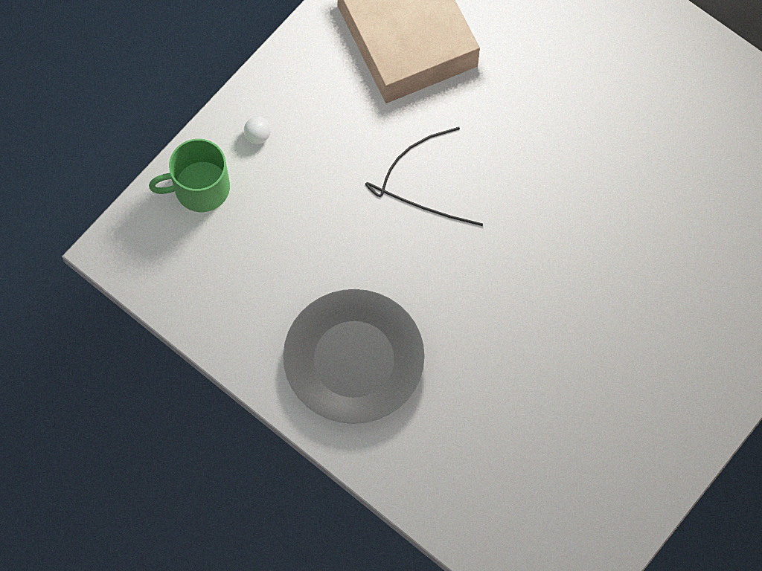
Q1. Can you tell how far the plate at column 353, row 356 is from the camera? (in m)
A1. 2.83 m.

Q2. Camera-to-spot at column 183, row 198 range? (in m)
A2. 2.88 m.

Q3. Let me know the depth of the ball at column 257, row 130. (in m)
A3. 2.92 m.

